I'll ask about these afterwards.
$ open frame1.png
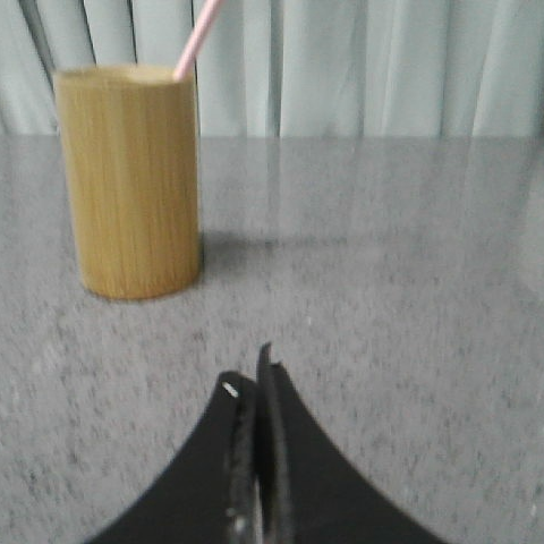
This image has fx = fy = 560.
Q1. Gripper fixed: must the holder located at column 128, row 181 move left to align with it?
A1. no

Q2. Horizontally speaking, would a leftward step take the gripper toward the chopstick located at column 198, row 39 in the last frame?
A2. yes

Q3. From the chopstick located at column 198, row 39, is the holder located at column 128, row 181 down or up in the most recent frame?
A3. down

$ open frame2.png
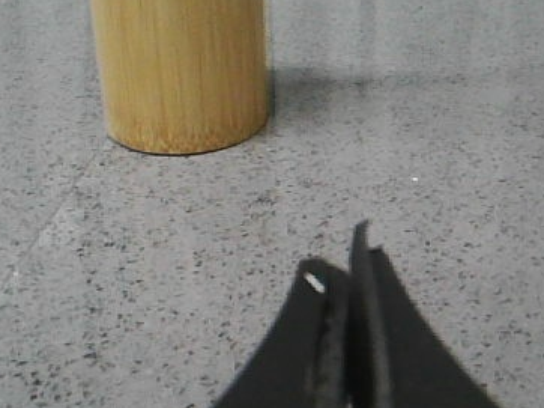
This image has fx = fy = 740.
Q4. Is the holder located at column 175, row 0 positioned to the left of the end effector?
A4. yes

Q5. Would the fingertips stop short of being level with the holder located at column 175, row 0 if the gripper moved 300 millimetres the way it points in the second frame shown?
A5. no

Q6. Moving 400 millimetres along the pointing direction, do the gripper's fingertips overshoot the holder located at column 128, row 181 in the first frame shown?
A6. yes

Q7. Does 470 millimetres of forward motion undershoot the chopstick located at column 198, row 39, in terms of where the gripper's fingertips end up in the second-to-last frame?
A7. no

